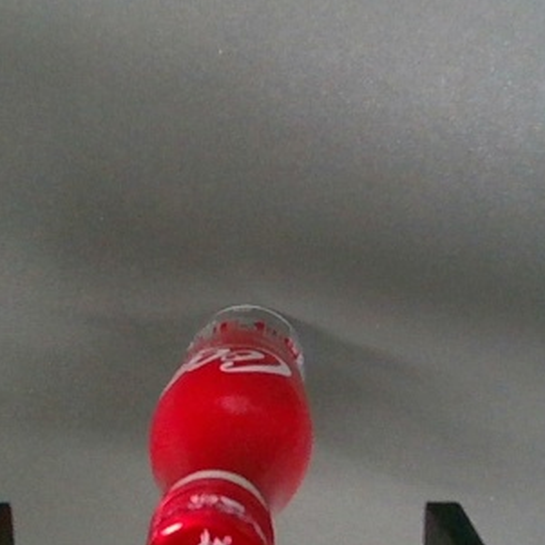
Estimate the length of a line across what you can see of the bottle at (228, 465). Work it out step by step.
Actual size ≈ 4.4 cm
Endpoints: (151, 462), (307, 469)
Apparent size = √((307 − 151)² + (469 − 462)²) = 156 px
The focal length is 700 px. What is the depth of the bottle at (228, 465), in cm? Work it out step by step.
Distance = focal length × actual size / apparent size = 700 × 4.4 / 156 = 19.7 cm
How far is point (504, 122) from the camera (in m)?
0.31
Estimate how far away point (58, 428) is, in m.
0.33
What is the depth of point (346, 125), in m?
0.31
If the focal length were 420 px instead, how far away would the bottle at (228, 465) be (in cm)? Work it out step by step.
Distance = focal length × actual size / apparent size = 420 × 4.4 / 156 = 11.8 cm
